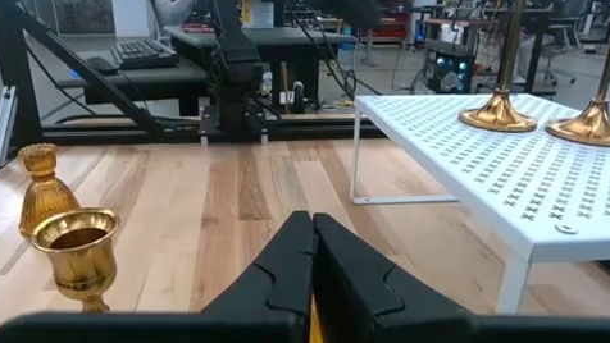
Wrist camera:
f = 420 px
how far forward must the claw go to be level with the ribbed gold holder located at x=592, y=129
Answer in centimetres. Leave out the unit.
22.3
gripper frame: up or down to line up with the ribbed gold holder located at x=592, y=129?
down
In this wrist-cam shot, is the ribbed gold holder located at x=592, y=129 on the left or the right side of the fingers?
right
